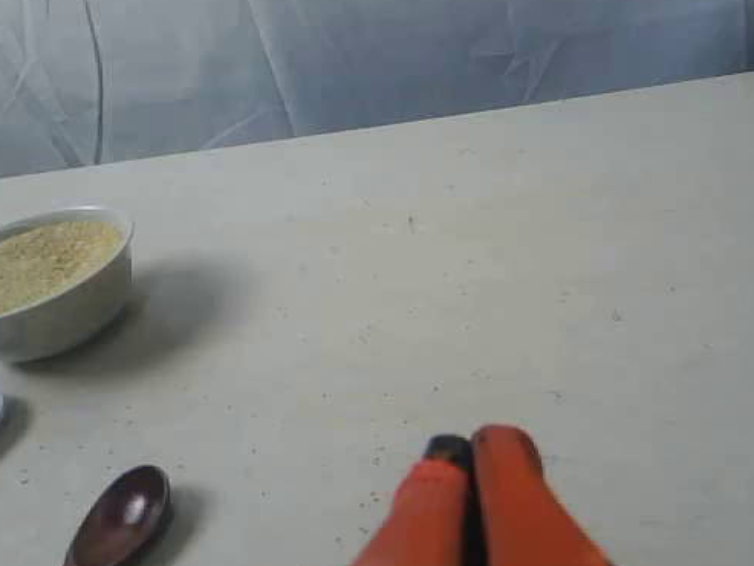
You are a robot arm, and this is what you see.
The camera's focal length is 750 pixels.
Need the left-right offset of the bowl seen at (57, 282) wrt the fingertips. Round it.
Answer: About 24cm left.
Does aligning the hand with the spoon seen at (94, 543) involve moving right?
Answer: No
tell me up or down in the wrist image to point at the spoon seen at (94, 543)
Answer: It's down.
